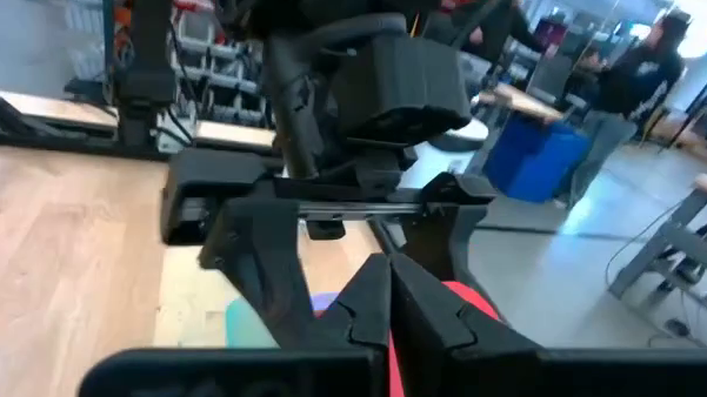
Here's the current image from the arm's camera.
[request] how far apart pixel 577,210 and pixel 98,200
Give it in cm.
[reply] Around 330 centimeters
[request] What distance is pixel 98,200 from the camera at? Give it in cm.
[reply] Around 48 centimeters
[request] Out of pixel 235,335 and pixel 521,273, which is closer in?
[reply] Pixel 235,335
